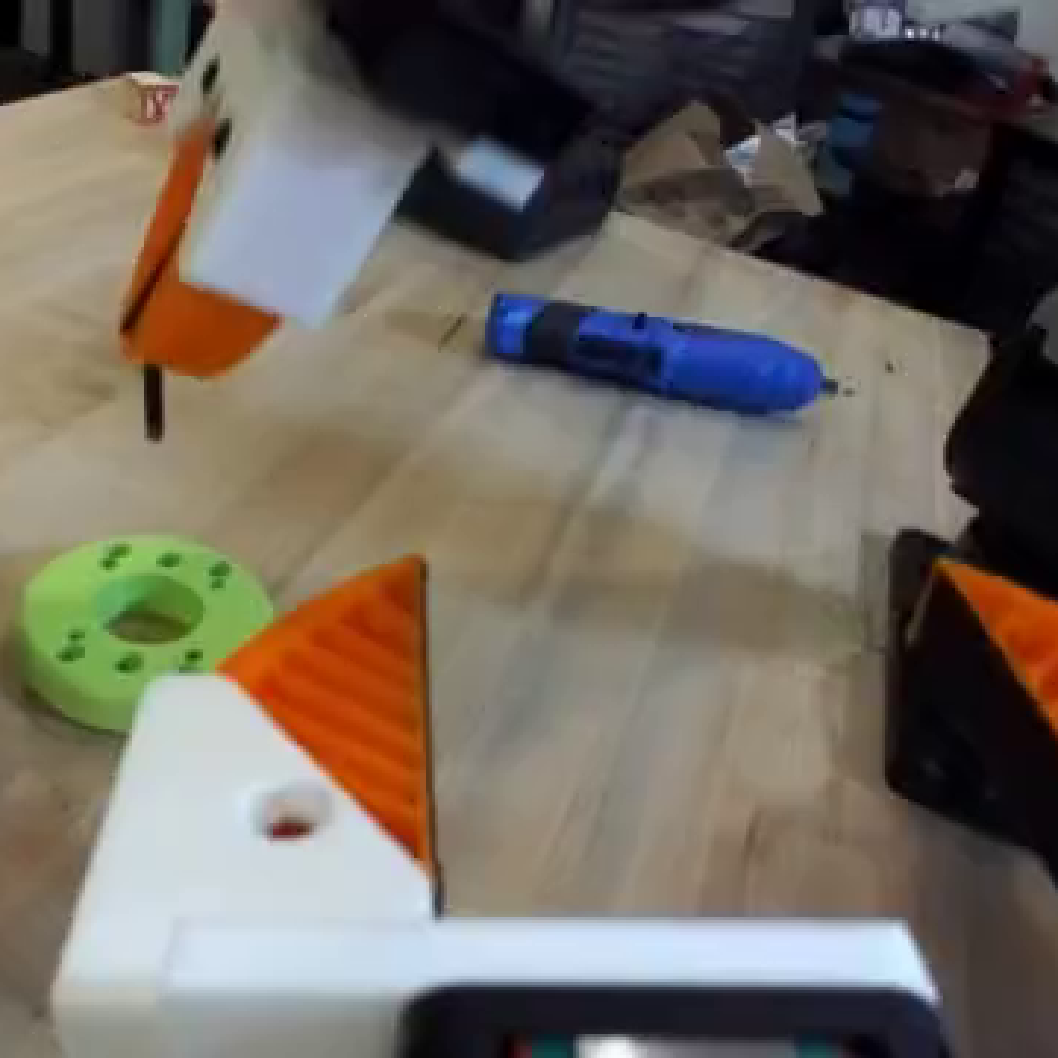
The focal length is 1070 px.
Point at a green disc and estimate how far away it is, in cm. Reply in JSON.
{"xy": [139, 606], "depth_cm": 40.8}
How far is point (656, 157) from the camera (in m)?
1.603
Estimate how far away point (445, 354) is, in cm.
64.8
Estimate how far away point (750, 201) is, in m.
1.573
